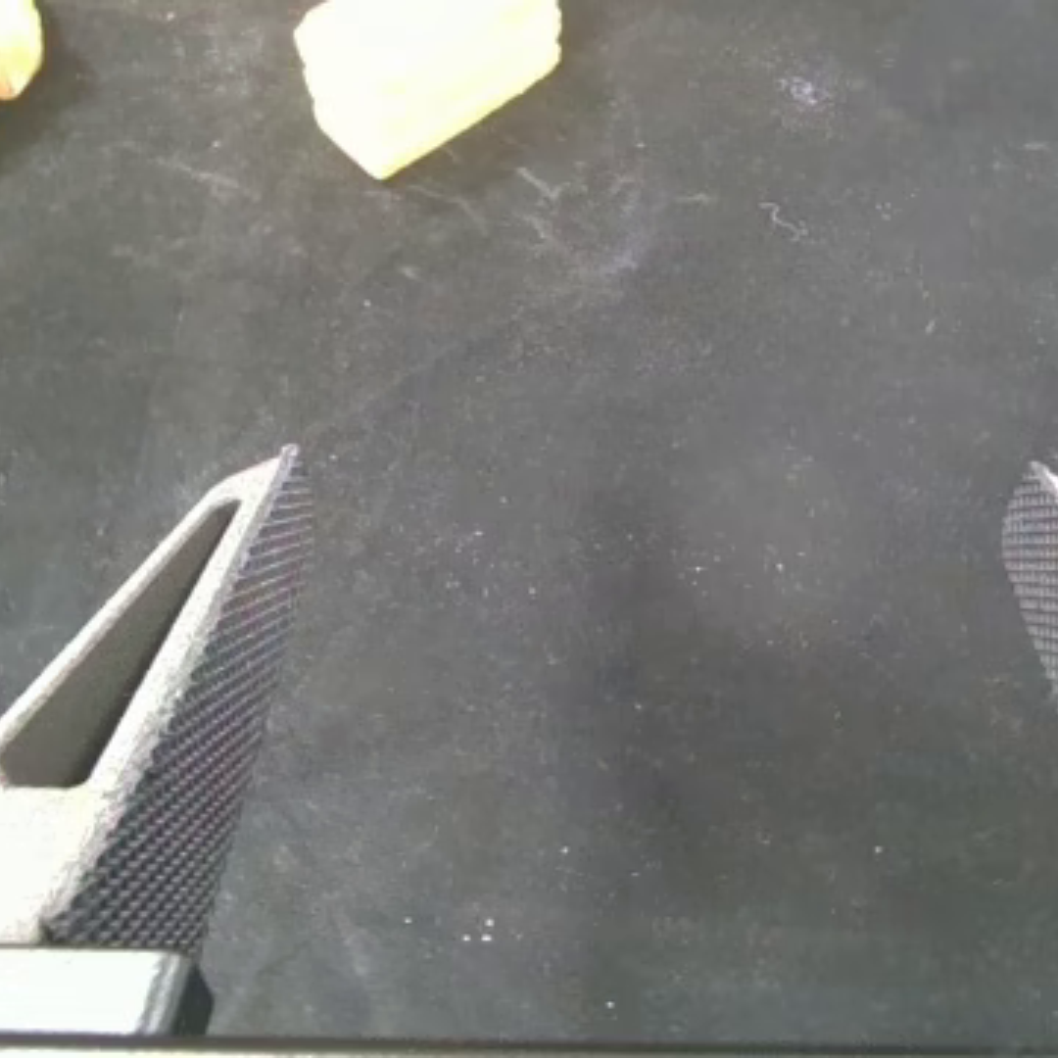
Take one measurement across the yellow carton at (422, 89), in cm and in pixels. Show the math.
True size ≈ 5.6 cm
Opposite edges: (307, 89), (527, 89)
Size in the image = 527 - 307 = 220 px
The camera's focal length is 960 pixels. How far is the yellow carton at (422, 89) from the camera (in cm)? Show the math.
Distance = focal length × true size / size in the image = 960 × 5.6 / 220 = 24.4 cm
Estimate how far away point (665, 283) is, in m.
0.23
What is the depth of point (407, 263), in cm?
23.0
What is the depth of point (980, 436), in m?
0.21
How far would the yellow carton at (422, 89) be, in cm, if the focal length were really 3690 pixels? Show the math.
Distance = focal length × true size / size in the image = 3690 × 5.6 / 220 = 93.9 cm
